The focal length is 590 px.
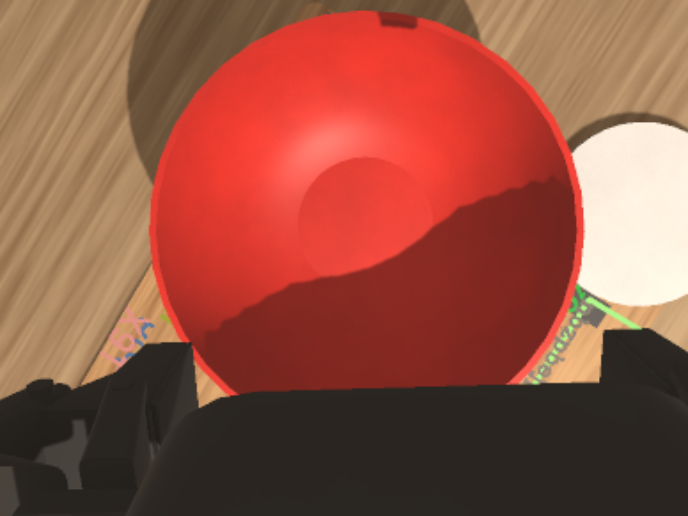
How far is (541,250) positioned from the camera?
0.264 meters

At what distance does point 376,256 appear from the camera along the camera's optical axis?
312 mm

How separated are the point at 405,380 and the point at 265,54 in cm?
16.1

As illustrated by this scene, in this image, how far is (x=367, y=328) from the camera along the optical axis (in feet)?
1.011

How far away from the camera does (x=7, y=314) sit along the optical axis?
0.332 meters

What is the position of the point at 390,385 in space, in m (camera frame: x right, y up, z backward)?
(0.022, -0.060, -0.283)

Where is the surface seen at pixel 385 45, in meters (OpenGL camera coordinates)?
(0.018, 0.093, -0.255)

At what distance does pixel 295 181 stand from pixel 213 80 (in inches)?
3.21

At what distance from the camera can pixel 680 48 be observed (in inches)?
11.84

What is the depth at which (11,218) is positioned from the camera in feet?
1.073

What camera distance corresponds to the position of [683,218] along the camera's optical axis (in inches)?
11.90

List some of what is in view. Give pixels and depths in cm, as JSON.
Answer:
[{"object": "bowl", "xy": [366, 211], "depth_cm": 31.0}, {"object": "coaster", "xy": [651, 213], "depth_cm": 30.3}]

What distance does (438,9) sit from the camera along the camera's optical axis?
0.305 m
